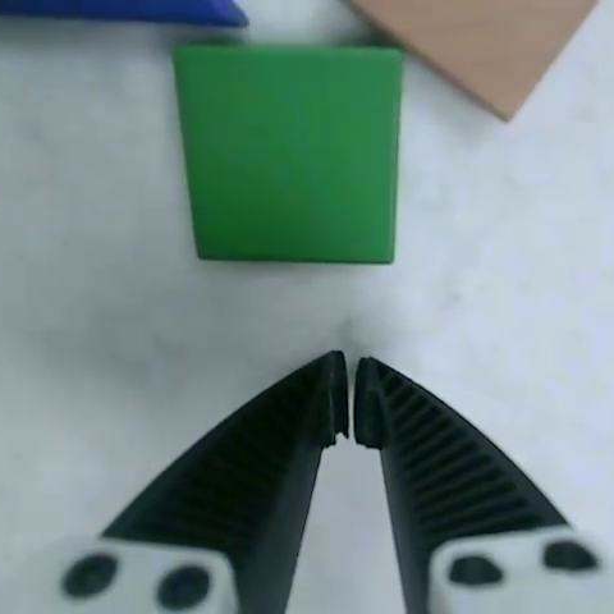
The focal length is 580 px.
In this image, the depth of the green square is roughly 9.4 cm.
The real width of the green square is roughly 3.5 cm.
